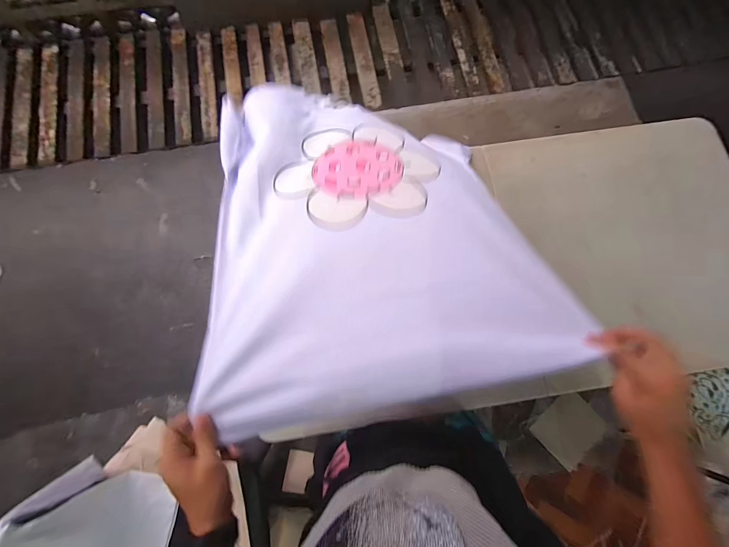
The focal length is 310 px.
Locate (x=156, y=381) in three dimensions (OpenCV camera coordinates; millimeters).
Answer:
(-911, 473, 1354)

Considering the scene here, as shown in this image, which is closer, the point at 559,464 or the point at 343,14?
the point at 559,464

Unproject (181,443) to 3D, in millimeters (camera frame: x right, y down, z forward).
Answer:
(-219, 203, 371)

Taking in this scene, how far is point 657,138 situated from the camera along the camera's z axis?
2.455 feet

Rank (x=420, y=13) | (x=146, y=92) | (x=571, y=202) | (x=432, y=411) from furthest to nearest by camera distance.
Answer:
(x=420, y=13) > (x=146, y=92) > (x=571, y=202) > (x=432, y=411)

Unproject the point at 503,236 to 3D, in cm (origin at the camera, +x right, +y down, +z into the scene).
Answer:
(21.0, -5.6, 46.8)

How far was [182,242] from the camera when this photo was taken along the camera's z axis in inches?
59.12

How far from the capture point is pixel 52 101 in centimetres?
164.5

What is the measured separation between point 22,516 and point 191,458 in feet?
1.744

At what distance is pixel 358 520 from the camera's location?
29.1 centimetres

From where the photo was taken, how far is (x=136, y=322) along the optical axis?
1.366 m

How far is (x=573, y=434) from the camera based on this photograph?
1.244 metres

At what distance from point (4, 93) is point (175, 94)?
2.910ft

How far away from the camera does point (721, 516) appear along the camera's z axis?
105.0 centimetres

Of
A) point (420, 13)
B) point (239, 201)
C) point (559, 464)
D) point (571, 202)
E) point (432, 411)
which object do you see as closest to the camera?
point (239, 201)

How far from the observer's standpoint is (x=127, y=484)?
0.760m

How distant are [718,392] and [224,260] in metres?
1.356

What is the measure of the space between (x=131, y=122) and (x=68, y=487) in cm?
170.8

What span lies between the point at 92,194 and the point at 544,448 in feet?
7.790

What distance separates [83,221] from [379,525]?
196.5cm

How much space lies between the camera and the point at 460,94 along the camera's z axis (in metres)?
1.771

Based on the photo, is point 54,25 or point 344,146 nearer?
point 344,146
